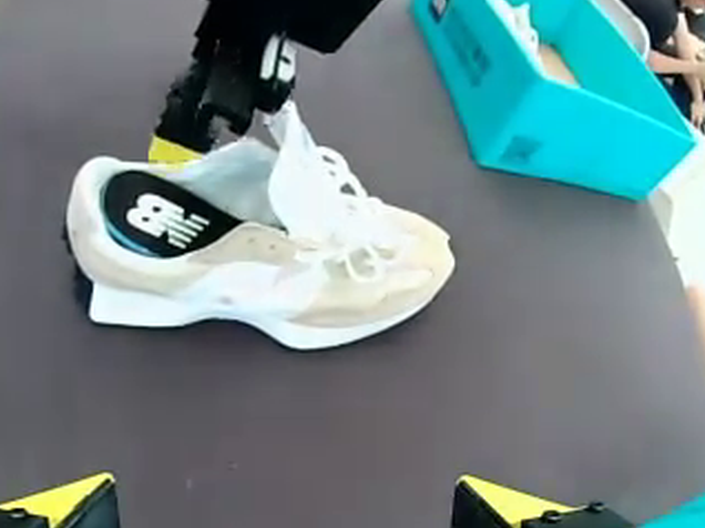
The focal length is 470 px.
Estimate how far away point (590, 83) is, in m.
0.573
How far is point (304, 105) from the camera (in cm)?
46.9
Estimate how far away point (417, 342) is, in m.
0.373
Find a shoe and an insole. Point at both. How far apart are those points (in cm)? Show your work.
Shoe: at (262, 236), depth ≈ 26.3 cm
Insole: at (154, 214), depth ≈ 28.6 cm
Offset in the image plane ≈ 7.4 cm
Depth offset = 28.6 − 26.3 = 2.3 cm
Distance = √(offset in the image plane² + depth offset²) = √(7.4² + 2.3²) = 7.7 cm
